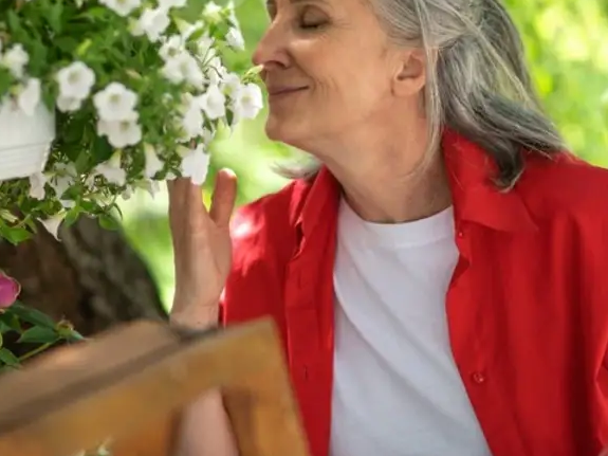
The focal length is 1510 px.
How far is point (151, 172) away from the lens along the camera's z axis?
4.43 ft

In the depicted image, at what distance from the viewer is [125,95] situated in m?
1.22

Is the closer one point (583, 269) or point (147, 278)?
point (583, 269)

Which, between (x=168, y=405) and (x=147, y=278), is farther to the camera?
(x=147, y=278)

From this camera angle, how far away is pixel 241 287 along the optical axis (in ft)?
6.53

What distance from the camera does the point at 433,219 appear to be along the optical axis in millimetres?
1925

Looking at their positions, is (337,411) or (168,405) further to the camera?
(337,411)

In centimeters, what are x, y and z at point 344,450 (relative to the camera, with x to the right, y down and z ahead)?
(5, 28, 189)

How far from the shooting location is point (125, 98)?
4.00ft

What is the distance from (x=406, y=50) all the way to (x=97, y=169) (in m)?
0.61

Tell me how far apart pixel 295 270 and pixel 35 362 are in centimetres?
91

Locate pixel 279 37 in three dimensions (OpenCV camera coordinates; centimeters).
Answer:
(-3, -23, 182)

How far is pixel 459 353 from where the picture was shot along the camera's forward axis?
183 cm

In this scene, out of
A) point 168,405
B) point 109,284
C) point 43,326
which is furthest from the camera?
point 109,284

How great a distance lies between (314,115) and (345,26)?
117 mm

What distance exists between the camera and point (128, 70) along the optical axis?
124 cm

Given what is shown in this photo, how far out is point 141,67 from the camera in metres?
1.25

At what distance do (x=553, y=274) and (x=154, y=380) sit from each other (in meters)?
0.98

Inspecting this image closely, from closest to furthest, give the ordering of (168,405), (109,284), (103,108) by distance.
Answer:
(168,405), (103,108), (109,284)

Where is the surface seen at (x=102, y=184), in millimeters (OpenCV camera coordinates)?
(-195, -42, 1451)

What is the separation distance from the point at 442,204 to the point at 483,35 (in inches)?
9.0

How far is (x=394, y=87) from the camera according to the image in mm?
1870

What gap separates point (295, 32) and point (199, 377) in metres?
0.92
